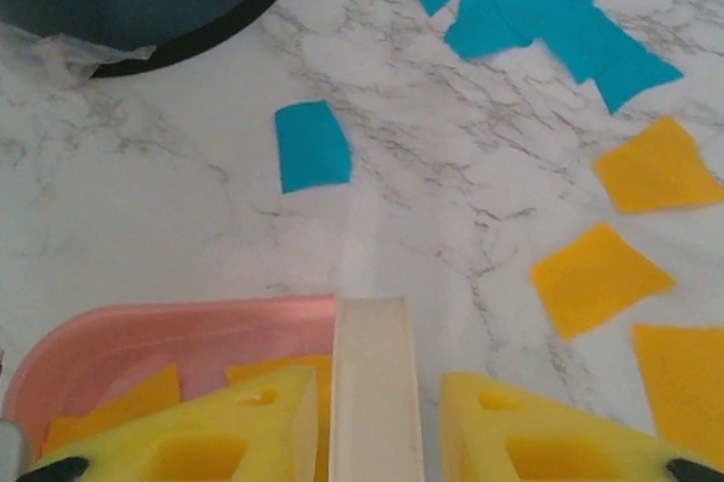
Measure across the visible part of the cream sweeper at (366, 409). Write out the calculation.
True span ≈ 1.3 cm
Edges: (330, 409), (419, 409)
Span in the image = 419 - 330 = 89 px
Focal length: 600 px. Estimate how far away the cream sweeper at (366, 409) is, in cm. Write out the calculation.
Depth = focal length * true span / span in the image = 600 * 1.3 / 89 = 8.8 cm
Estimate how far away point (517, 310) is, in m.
0.262
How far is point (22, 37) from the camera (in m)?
0.360
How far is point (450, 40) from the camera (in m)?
0.354
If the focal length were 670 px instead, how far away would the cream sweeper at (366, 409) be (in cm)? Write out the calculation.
Depth = focal length * true span / span in the image = 670 * 1.3 / 89 = 9.8 cm
